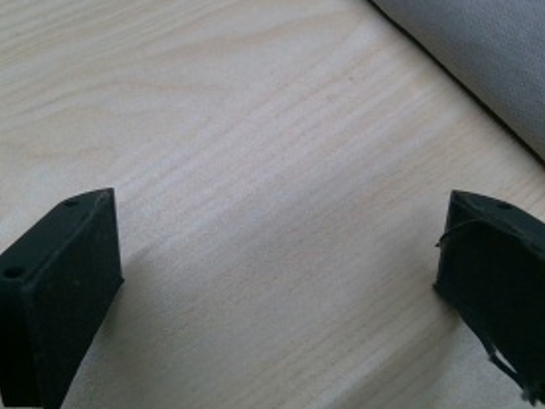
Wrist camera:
[INFO] depth to point (170,206): 11.2cm.
[INFO] depth to point (299,354): 9.8cm.
[INFO] depth to point (202,338): 9.8cm.
[INFO] depth to point (330,356): 9.8cm.
[INFO] depth to point (528,346): 7.4cm.
[INFO] depth to point (429,283): 10.7cm.
